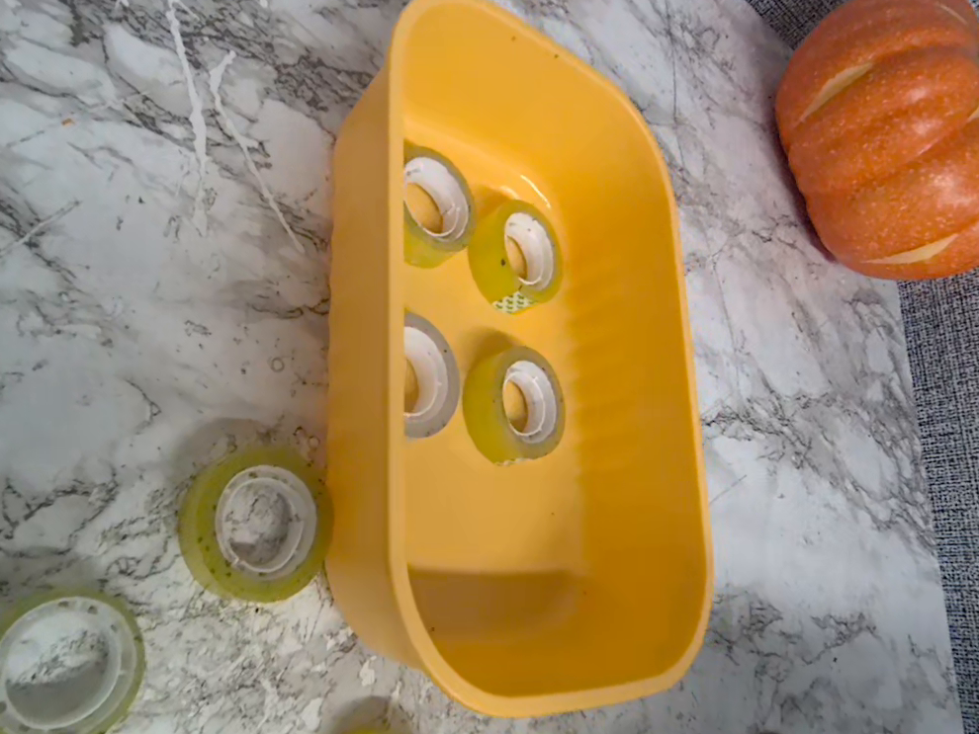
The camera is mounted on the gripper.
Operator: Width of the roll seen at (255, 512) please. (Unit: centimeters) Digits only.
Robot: 4.8
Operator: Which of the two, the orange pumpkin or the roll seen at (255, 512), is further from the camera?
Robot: orange pumpkin
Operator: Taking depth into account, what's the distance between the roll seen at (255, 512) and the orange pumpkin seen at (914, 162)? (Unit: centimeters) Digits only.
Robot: 49.7
